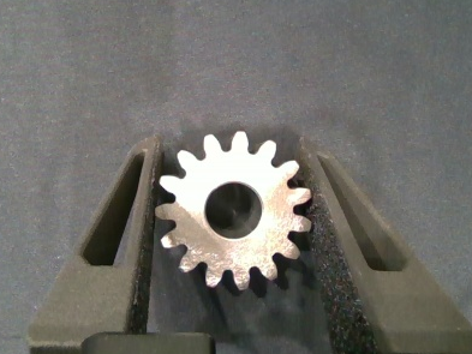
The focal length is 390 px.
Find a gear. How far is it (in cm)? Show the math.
Pixel: (255, 231)
Edge pixels: (233, 137), (233, 277)
Apparent size = 277 - 137 = 140 px
Actual size ≈ 3.7 cm
Distance = focal length * actual size / apparent size = 390 * 3.7 / 140 = 10.3 cm
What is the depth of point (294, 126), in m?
0.130
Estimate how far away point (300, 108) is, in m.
0.130
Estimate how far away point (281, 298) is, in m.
0.130
